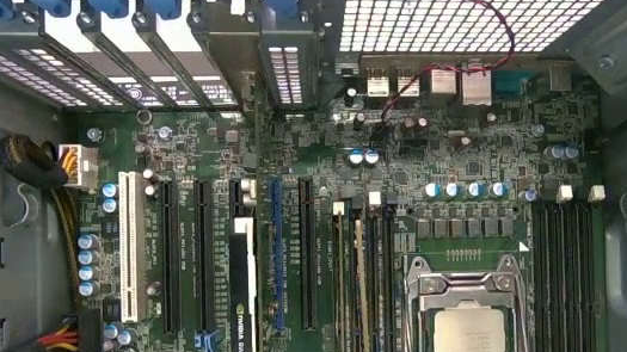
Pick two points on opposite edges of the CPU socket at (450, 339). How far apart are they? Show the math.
Physical size: about 7.6 cm
Edges: (404, 341), (526, 336)
Size in pixels = sqrt((526 - 404)^2 + (341 - 336)^2) = 122 px
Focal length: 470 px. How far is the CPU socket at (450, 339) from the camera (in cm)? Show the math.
Depth = focal length * physical size / size in pixels = 470 * 7.6 / 122 = 29.3 cm
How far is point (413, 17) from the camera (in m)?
0.21
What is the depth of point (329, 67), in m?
0.27
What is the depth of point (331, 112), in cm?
29.0
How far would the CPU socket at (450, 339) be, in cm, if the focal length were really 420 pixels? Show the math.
Depth = focal length * physical size / size in pixels = 420 * 7.6 / 122 = 26.2 cm
